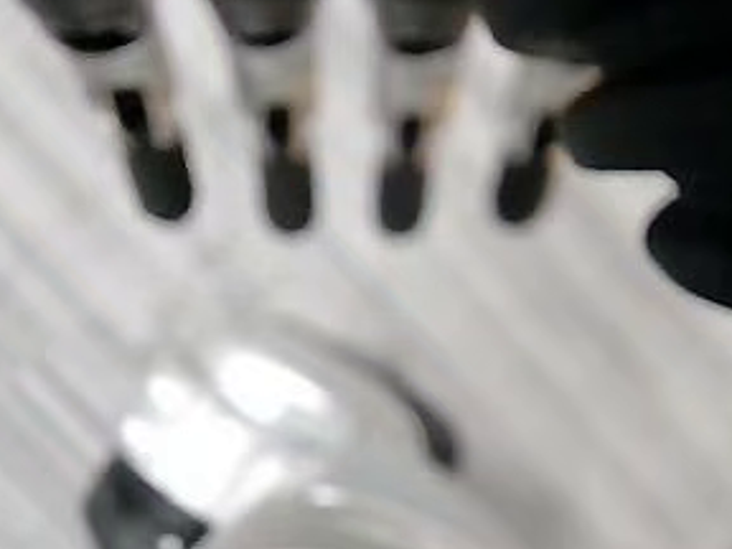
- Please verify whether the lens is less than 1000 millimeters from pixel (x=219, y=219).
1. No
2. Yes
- 2
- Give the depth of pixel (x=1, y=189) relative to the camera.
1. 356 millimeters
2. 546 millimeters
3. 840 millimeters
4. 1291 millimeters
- 2
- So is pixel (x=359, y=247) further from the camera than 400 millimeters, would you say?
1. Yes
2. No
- 1
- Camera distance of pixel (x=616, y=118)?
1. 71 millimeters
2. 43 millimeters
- 1
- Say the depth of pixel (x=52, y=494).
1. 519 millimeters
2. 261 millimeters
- 1
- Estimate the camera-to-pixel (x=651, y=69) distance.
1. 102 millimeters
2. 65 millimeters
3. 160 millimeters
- 2
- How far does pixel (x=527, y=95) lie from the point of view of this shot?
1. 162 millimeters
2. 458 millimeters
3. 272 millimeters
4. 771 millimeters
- 1
